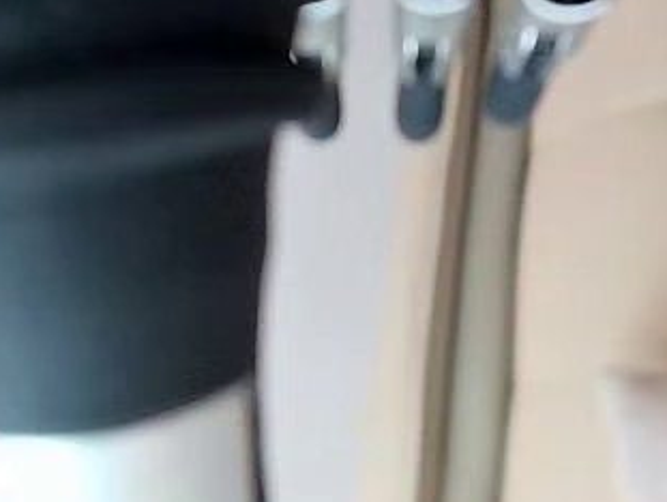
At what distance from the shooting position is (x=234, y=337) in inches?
3.58

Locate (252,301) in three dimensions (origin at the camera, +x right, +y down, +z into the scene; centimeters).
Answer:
(-1.2, 0.7, 9.0)

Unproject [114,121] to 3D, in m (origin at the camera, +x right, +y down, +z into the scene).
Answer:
(-0.019, -0.011, 0.057)

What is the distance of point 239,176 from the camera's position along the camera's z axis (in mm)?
78

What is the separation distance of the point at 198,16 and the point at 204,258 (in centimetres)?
3.2

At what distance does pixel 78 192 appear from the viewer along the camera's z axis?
0.06 m

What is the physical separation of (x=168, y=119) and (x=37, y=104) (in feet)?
0.04

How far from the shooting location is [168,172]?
67 mm

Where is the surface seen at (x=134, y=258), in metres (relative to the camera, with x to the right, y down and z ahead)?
(-0.023, 0.001, 0.075)

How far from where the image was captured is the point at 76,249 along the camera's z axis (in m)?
0.07

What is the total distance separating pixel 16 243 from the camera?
0.214ft

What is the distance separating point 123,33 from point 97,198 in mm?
17

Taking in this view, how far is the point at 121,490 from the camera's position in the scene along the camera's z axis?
9.9 cm

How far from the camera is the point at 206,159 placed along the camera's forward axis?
0.227ft

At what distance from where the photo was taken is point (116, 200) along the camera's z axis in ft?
0.22
